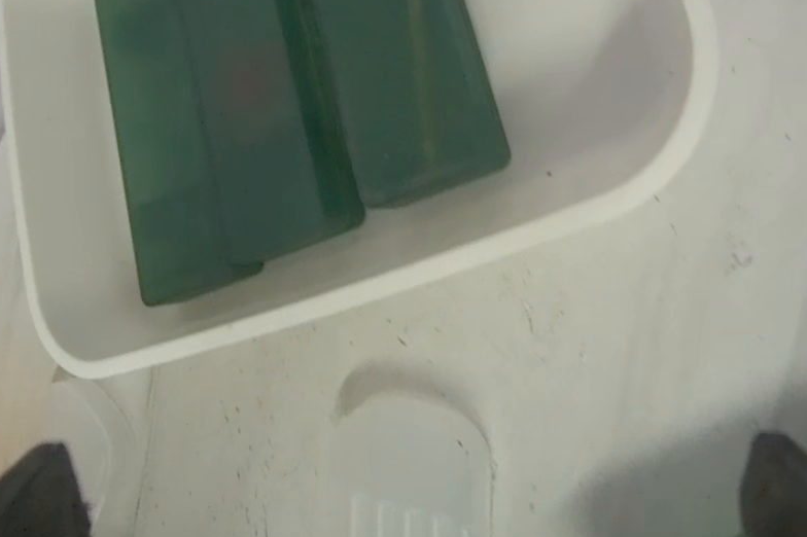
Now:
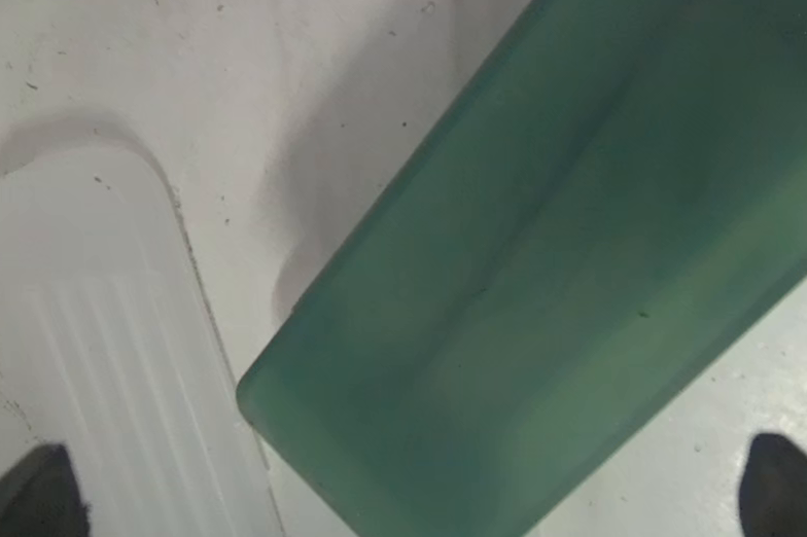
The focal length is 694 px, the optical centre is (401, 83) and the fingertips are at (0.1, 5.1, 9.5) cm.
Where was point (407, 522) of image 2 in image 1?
out of view
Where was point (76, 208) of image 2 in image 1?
[431, 455]
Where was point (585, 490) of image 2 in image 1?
out of view
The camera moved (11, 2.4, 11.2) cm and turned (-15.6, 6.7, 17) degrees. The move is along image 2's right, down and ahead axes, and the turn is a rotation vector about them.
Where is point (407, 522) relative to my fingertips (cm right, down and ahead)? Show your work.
Match in image 1: out of view, so can't triangulate
Estimated depth ≈ 16.2 cm
Right of the camera ≈ 0.1 cm
Down from the camera ≈ 9.6 cm
From the fingertips = (right, down, depth) - fingertips = (0.1, 9.6, 16.2) - (0.1, 5.1, 9.5) = (0.0, 4.5, 6.7) cm
Between the fingers? no
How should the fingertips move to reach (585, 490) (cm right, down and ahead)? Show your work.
Match in image 1: out of view, so can't triangulate
Estimated depth ≈ 19.8 cm
Right of the camera ≈ 5.2 cm
Down from the camera ≈ 10.9 cm
From the fingertips = (right, down, depth) - fingertips = (5.2, 10.9, 19.8) - (0.1, 5.1, 9.5) = (5.1, 5.8, 10.3) cm
Between the fingers? no
